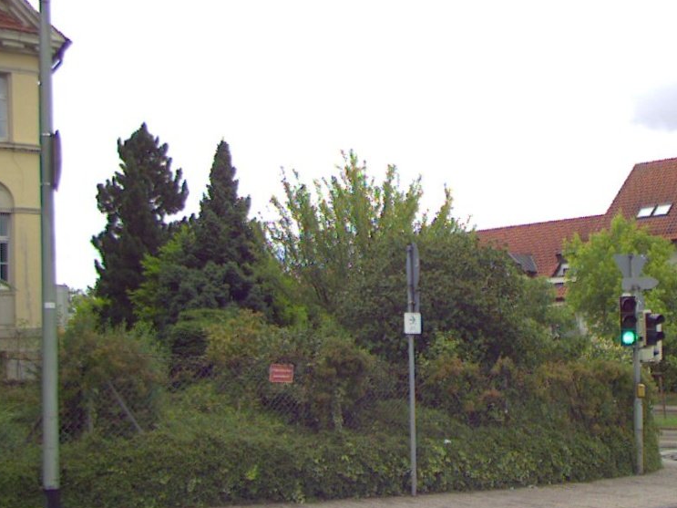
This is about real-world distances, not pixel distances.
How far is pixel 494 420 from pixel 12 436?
6577 mm

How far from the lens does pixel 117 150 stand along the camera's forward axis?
24.4 m

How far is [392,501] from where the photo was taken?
10.2 m

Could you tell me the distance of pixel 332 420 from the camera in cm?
1084

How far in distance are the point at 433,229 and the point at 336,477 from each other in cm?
811

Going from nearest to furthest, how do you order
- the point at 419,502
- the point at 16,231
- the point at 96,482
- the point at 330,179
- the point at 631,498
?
the point at 96,482 → the point at 419,502 → the point at 631,498 → the point at 330,179 → the point at 16,231

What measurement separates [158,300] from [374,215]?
22.0 ft

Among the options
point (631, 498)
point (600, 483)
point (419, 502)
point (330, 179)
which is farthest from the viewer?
point (330, 179)

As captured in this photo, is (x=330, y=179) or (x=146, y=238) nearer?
(x=330, y=179)

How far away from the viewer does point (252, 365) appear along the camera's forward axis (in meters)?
12.1

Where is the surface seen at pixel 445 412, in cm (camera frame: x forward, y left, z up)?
(1230, -149, -212)

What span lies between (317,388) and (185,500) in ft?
6.74

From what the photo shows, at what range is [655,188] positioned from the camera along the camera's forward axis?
54.6 meters

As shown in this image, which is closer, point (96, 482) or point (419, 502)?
point (96, 482)

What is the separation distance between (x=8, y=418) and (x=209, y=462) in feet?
10.2

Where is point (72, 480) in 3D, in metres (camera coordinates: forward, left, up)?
(9.18, 2.72, -2.23)

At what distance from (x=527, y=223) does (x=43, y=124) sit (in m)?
56.9

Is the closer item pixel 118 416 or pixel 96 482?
pixel 96 482

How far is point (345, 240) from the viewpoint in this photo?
17533 millimetres

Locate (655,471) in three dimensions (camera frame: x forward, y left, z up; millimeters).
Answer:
(13889, -5112, -3348)

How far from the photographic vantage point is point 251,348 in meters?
12.6

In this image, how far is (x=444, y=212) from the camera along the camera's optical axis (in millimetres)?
17766

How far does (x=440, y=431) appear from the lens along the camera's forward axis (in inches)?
470
